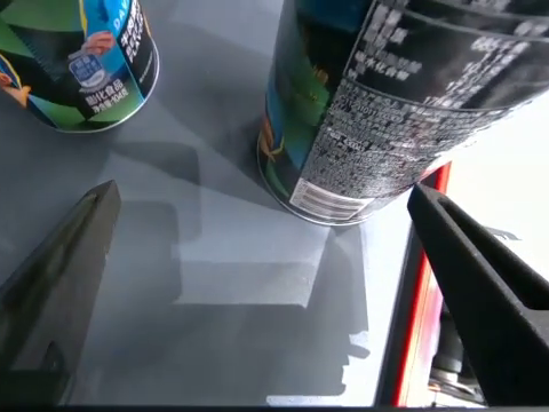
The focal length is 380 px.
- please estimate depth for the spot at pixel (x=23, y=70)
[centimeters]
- 12.0 cm
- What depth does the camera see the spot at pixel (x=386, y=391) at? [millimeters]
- 150 mm
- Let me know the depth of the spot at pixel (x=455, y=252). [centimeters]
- 10.4 cm
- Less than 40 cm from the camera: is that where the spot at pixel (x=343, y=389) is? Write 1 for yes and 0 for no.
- 1
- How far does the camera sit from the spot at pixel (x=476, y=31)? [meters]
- 0.060 m
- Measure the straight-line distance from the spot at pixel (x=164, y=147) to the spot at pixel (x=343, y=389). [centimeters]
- 12.7 cm
